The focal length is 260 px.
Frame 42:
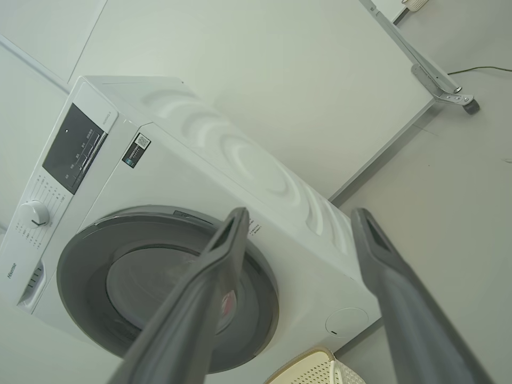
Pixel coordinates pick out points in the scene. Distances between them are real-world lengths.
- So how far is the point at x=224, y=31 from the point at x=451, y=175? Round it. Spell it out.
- Eighty-nine centimetres.
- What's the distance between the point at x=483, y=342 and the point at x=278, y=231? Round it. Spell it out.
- Forty-five centimetres.
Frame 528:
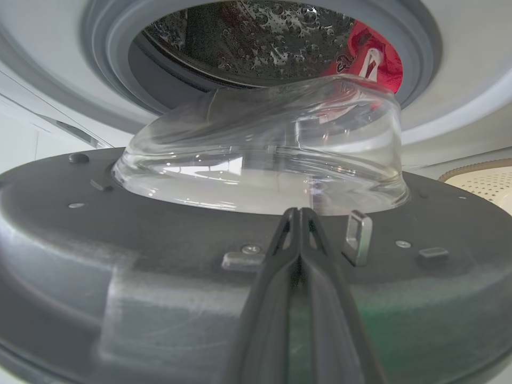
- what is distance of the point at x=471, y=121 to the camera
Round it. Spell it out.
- Twenty-seven centimetres.
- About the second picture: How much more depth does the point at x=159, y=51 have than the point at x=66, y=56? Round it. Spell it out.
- Seven centimetres.
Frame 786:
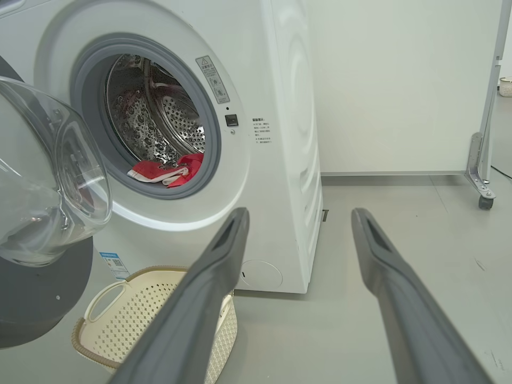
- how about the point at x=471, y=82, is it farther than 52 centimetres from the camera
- Yes.
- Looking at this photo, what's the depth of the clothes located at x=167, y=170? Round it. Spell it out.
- Sixty-nine centimetres.
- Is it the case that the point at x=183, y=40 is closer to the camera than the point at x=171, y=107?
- Yes.
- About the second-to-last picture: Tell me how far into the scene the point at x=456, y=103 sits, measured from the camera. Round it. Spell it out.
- Twenty-seven centimetres.
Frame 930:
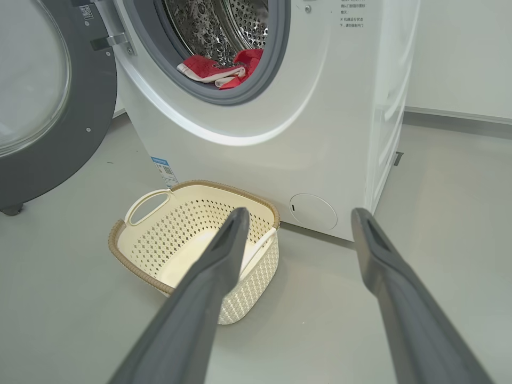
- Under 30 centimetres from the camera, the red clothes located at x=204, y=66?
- No.
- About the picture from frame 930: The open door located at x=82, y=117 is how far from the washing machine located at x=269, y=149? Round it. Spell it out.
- Thirty-five centimetres.
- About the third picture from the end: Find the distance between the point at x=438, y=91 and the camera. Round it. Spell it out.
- Twenty-six centimetres.
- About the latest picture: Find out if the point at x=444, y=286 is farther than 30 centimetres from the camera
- Yes.
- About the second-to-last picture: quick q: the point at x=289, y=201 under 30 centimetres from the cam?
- No.
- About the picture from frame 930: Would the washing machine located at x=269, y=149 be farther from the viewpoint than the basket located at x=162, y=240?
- No.
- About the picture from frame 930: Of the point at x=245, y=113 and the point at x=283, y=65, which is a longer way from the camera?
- The point at x=245, y=113.
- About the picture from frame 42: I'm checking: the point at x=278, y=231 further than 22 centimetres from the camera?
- Yes.
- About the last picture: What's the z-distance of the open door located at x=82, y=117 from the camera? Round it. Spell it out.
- Fifty-three centimetres.
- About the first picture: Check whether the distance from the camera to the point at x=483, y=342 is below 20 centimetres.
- No.
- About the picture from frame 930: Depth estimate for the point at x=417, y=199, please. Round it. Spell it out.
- Sixty-seven centimetres.
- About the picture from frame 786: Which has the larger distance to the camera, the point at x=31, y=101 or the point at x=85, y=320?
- The point at x=85, y=320.
